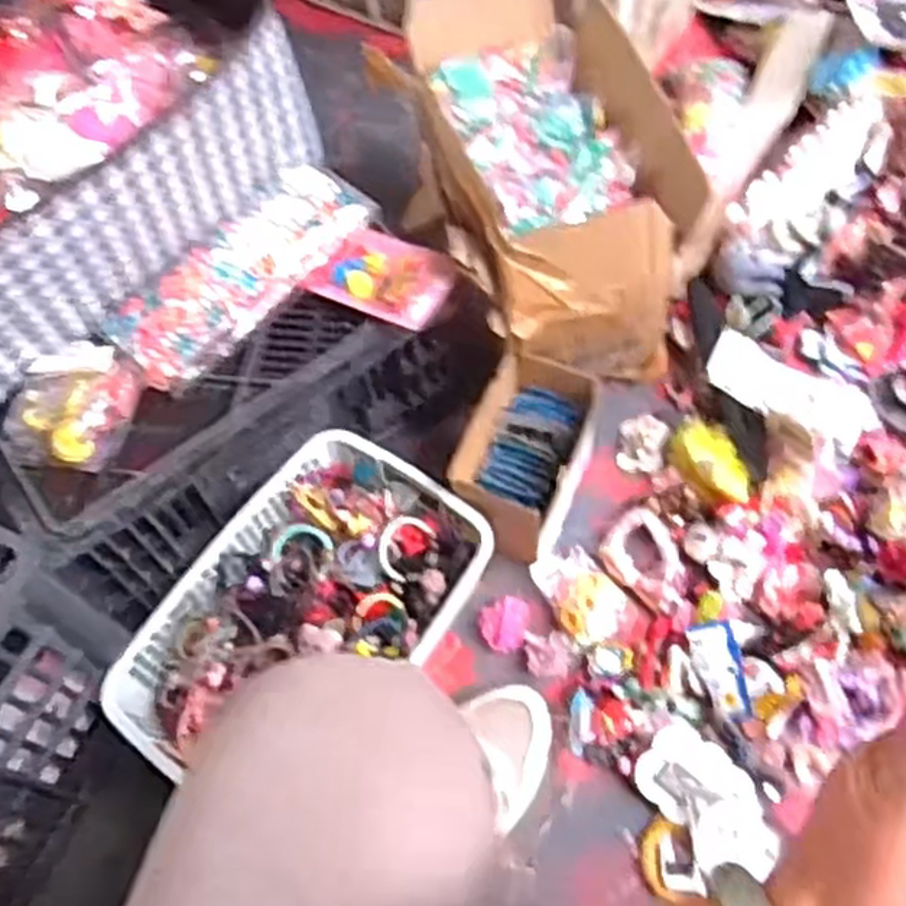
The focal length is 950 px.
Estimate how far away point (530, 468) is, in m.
0.81
